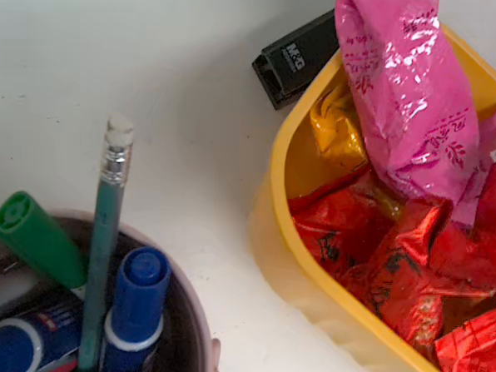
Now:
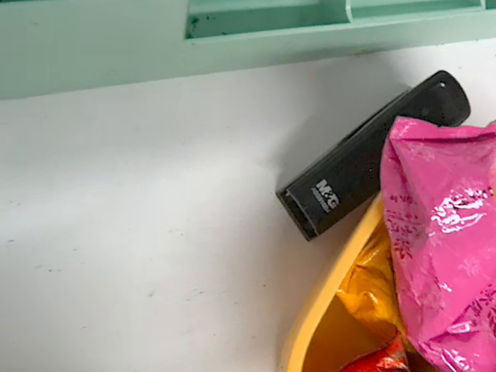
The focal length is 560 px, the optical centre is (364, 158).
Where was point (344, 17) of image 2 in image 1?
out of view
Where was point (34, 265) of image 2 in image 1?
[43, 117]
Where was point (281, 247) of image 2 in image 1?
[260, 106]
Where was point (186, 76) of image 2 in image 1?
out of view
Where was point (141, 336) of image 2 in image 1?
[141, 178]
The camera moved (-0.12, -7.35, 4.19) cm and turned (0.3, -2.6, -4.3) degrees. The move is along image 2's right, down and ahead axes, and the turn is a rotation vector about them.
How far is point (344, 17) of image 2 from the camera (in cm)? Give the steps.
In image 1: out of view, so can't triangulate
Depth ≈ 28.0 cm
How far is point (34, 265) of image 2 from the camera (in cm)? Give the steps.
In image 1: (43, 117)
Lens distortion: small, but non-square pixels can throw off triangulation
Depth ≈ 24.7 cm
